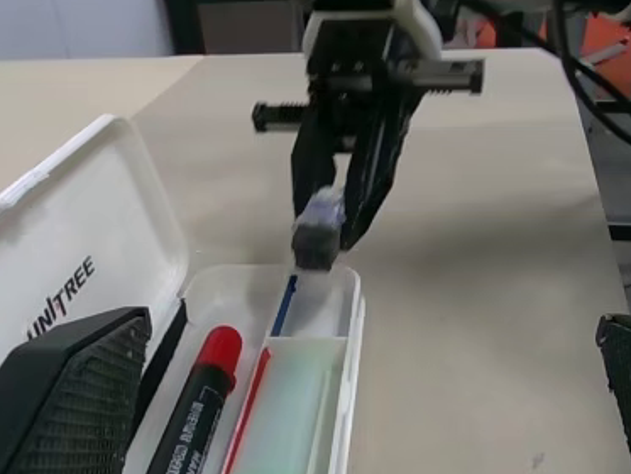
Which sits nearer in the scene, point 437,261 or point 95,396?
point 95,396

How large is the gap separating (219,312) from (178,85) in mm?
468

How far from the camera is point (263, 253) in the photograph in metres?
0.390

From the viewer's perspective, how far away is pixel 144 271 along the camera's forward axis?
0.968 feet

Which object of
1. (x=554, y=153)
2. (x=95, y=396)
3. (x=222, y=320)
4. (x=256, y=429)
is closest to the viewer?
(x=95, y=396)

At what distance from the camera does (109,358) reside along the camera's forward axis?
0.086 meters

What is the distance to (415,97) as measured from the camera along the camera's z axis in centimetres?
32.6

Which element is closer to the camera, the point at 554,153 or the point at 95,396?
the point at 95,396

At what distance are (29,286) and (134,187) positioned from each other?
3.31 inches

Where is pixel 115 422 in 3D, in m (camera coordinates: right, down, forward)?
(-0.026, 0.024, 0.087)

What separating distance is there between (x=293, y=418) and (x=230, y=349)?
0.171 ft

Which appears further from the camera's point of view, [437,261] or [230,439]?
[437,261]

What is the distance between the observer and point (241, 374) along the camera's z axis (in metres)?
0.297

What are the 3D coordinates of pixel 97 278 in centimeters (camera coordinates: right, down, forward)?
(-8.5, 1.6, 26.3)

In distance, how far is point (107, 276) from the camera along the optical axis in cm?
26.9

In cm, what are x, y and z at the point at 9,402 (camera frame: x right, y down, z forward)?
(-3.1, 1.7, 6.7)

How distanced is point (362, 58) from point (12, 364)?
0.252 metres

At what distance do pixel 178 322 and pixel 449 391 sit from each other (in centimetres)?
13.2

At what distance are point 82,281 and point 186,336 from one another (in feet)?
0.275

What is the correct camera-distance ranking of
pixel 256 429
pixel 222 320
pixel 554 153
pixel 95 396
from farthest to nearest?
1. pixel 554 153
2. pixel 222 320
3. pixel 256 429
4. pixel 95 396

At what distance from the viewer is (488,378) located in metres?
0.283

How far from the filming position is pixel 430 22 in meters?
0.327

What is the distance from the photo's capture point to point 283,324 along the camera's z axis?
32.2 cm
